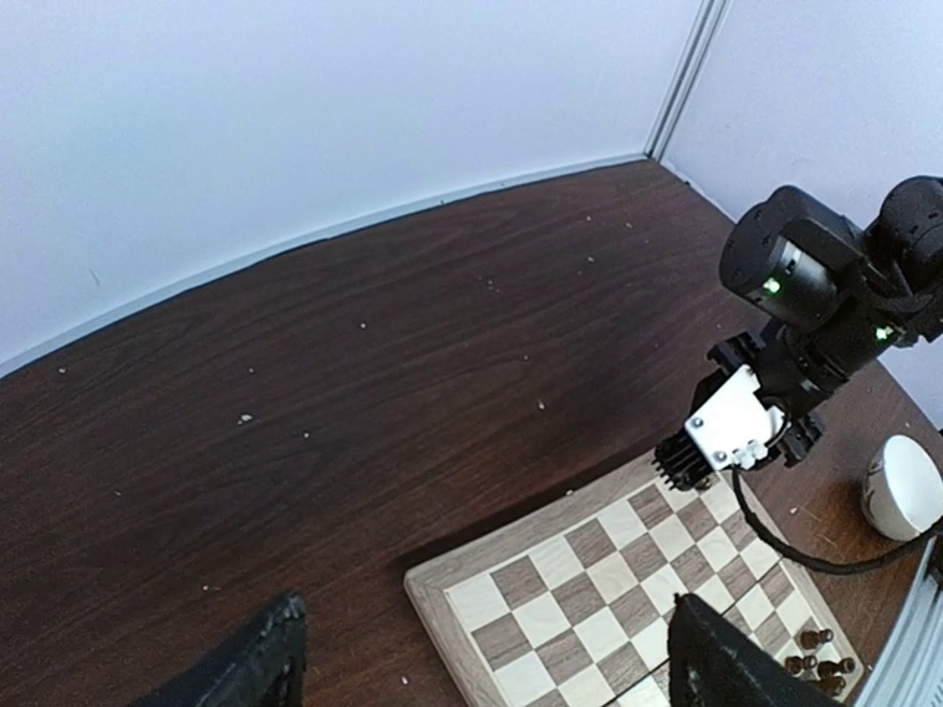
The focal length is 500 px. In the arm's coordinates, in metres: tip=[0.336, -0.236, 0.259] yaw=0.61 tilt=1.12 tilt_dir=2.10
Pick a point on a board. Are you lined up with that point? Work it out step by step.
Board: at (590, 589)
Going straight down, the gripper lands at: (430, 682)
Gap right in the image ≈ 0.106 m
Gap up in the image ≈ 0.064 m
Image right, in the arm's axes = (cos(yaw), sin(yaw)) = (cos(0.61), sin(0.61)) = (0.820, 0.573)
Image up, in the arm's axes = (-sin(yaw), cos(yaw)) = (-0.573, 0.820)
Move = gap right × image right + gap up × image up = 0.106 × (0.820, 0.573) + 0.064 × (-0.573, 0.820) = (0.050, 0.113) m
Target = tip + move = (0.336, -0.236) + (0.050, 0.113) = (0.386, -0.123) m
Length of the move = √(0.050² + 0.113²) = 0.124 m
Lined up (within 0.02 m)? 0.124 ≥ 0.02, so no
